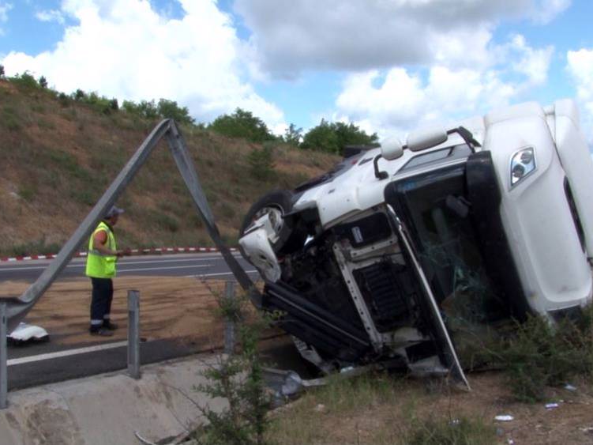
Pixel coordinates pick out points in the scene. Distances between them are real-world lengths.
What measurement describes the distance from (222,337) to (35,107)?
36191 millimetres

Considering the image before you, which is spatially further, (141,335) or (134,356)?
(141,335)

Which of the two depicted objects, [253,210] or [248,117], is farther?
[248,117]

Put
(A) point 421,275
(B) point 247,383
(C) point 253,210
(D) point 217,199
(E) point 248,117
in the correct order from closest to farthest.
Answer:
1. (B) point 247,383
2. (A) point 421,275
3. (C) point 253,210
4. (D) point 217,199
5. (E) point 248,117

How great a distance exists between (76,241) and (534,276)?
326 cm

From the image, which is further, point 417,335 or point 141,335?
point 141,335

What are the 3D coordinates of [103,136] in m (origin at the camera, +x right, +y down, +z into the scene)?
(-10.49, -4.67, 40.30)

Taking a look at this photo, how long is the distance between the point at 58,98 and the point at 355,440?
43552 millimetres

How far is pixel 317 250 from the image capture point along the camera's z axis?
19.6 feet

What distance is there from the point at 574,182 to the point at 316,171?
46.6 meters

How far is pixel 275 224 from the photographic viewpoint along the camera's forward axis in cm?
621

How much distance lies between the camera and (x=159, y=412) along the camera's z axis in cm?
542

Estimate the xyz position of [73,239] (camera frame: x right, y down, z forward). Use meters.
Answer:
(-1.52, 0.11, 5.07)

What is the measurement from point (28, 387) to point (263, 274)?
6.49 ft

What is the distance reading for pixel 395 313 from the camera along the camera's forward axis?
218 inches

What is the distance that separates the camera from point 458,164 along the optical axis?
210 inches

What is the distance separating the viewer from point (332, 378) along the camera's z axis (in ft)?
18.8

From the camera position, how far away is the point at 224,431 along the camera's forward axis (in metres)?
3.90

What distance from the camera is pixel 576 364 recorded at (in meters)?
5.35

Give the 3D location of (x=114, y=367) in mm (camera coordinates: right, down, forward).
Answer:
(-1468, 1171, 5980)

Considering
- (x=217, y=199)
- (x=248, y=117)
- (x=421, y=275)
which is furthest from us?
(x=248, y=117)

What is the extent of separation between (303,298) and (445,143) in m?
1.75

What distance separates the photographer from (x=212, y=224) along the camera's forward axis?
652 cm
